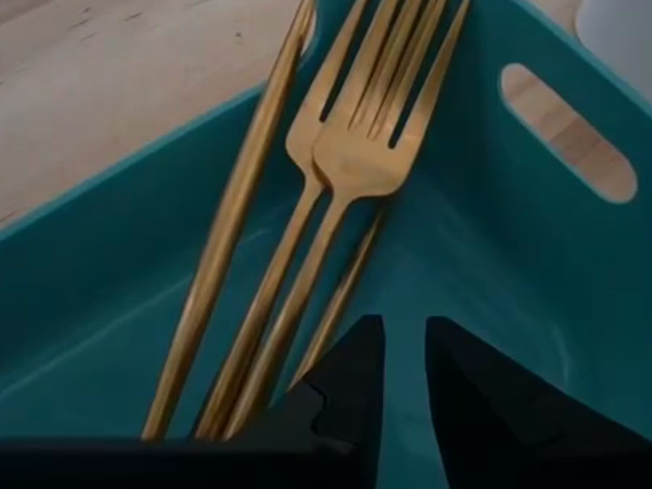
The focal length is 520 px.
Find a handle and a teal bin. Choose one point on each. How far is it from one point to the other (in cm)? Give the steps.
Handle: at (269, 361), depth: about 12.6 cm
Teal bin: at (639, 295), depth: about 13.4 cm
Gap across the image: about 9.5 cm
Depth gap = 13.4 - 12.6 = 0.8 cm
Distance = sqrt(gap across the image^2 + depth gap^2) = sqrt(9.5^2 + 0.8^2) = 9.5 cm
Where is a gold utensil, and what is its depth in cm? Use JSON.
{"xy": [226, 226], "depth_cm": 13.2}
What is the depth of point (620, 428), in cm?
6.2
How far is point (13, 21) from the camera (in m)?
0.20
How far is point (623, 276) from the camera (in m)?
0.14
